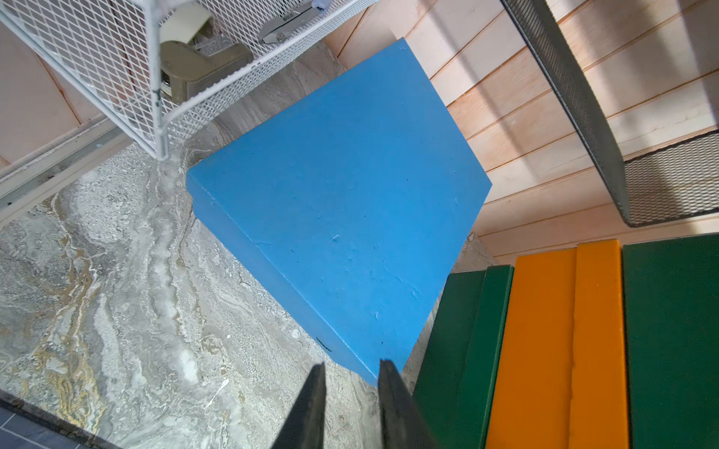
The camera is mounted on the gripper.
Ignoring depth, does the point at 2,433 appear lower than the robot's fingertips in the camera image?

yes

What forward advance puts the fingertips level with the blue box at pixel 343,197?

6.7 inches

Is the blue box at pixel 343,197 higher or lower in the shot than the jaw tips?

higher

